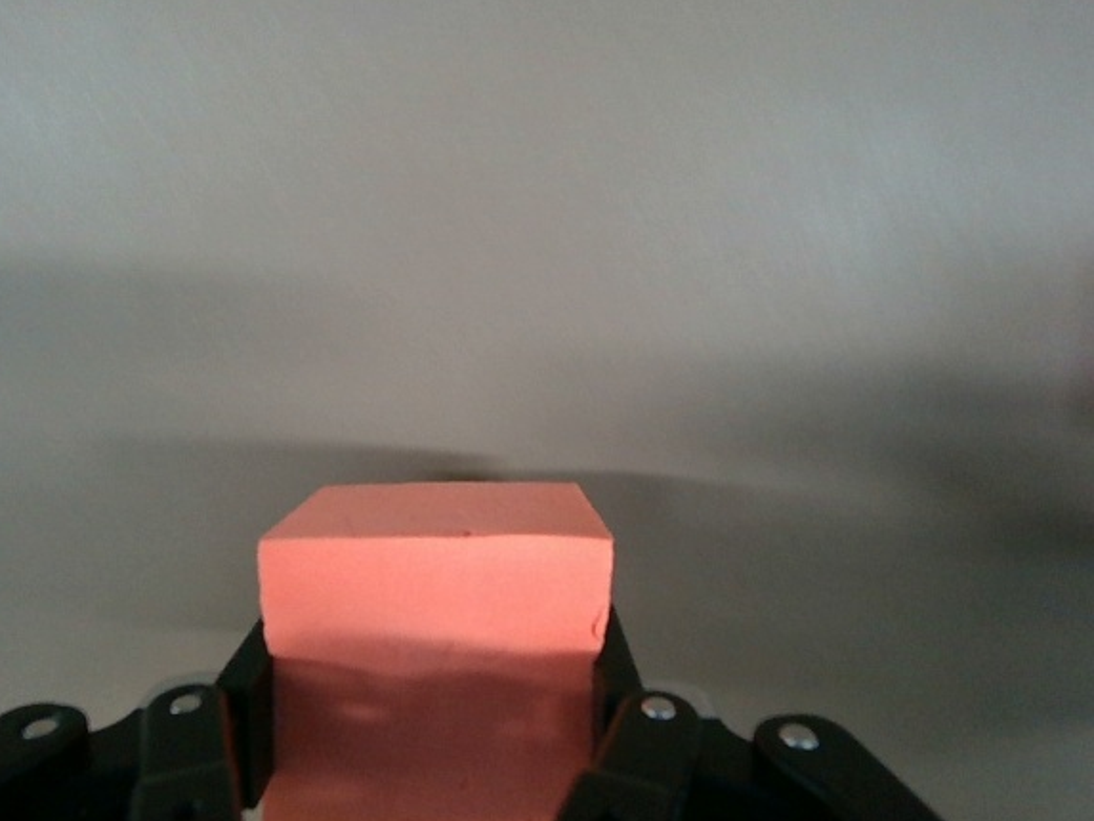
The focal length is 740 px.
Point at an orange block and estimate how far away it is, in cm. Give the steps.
Location: (434, 613)
Opposite edges: (273, 655), (594, 655)
Apparent size = 594 - 273 = 321 px
Real size ≈ 5.6 cm
Distance = focal length × real size / apparent size = 740 × 5.6 / 321 = 12.9 cm
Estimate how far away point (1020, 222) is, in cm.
21.6
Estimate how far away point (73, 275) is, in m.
0.217
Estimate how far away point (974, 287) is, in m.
0.220
